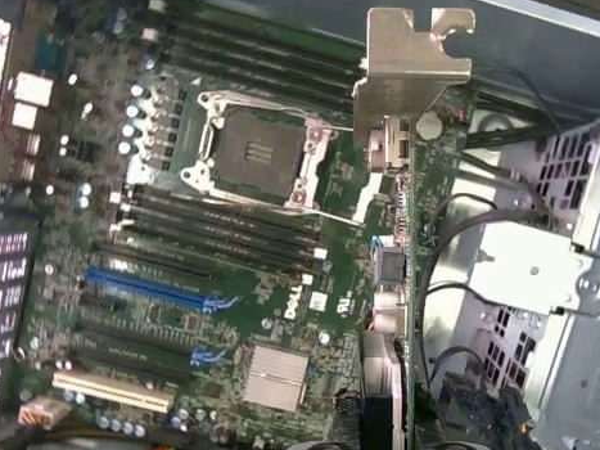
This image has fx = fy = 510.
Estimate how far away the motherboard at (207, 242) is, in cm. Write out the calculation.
True size ≈ 31.1 cm
Edge pixels: (157, 429), (268, 22)
Size in pixels = sqrt((268 - 157)^2 + (429 - 22)^2) = 422 px
Distance = focal length * true size / size in pixels = 510 * 31.1 / 422 = 37.6 cm
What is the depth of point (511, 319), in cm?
36.4
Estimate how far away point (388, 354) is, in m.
0.149
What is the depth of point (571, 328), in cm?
30.5
